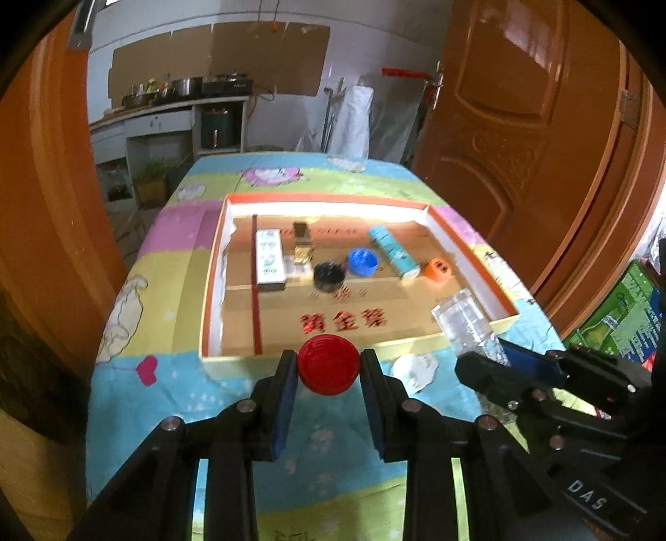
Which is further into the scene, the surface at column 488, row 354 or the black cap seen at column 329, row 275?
black cap seen at column 329, row 275
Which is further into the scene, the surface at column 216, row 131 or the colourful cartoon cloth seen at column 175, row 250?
surface at column 216, row 131
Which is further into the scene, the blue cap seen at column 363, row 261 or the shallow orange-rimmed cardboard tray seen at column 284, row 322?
blue cap
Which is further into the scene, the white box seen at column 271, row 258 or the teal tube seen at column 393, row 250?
teal tube
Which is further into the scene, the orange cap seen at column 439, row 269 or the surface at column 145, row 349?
orange cap seen at column 439, row 269
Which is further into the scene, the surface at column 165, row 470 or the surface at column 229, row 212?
surface at column 229, row 212
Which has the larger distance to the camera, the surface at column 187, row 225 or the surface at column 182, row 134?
surface at column 182, row 134
